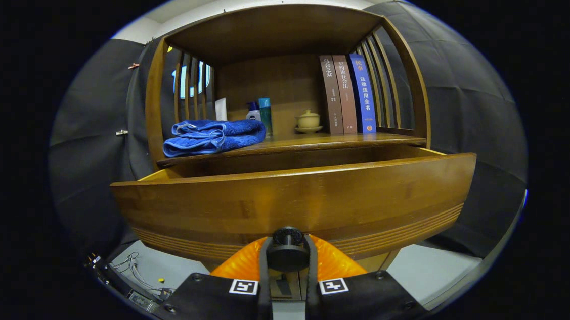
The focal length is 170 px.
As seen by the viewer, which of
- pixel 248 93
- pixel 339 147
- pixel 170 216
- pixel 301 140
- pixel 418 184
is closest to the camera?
pixel 418 184

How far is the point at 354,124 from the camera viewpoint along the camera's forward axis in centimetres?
40.8

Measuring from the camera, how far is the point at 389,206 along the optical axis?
140 millimetres

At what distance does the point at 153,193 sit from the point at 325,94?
443mm

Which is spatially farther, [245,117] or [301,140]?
[245,117]

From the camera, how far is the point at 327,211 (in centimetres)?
14.5

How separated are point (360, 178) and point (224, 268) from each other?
0.14 meters

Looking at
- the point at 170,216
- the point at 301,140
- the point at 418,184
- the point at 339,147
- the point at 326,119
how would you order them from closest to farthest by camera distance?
the point at 418,184 → the point at 170,216 → the point at 339,147 → the point at 301,140 → the point at 326,119

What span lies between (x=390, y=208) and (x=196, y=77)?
603 mm

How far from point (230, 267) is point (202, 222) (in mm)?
88

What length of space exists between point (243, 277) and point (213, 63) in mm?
713

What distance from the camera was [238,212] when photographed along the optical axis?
14.8 centimetres

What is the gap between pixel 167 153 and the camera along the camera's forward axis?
0.934ft

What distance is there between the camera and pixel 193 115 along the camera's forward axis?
16.93 inches

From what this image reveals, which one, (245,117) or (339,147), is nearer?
(339,147)

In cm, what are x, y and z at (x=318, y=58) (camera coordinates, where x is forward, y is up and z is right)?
(37.8, 33.2, 9.2)

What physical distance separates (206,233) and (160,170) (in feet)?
0.71

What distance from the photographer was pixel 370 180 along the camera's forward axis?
136 millimetres

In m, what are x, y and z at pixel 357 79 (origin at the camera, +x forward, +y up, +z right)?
(0.362, 0.251, 0.188)

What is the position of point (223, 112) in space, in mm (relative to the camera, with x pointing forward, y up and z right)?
(508, 186, -204)

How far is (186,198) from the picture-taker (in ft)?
0.48

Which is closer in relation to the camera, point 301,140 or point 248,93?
point 301,140

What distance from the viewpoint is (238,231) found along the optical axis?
0.15 meters
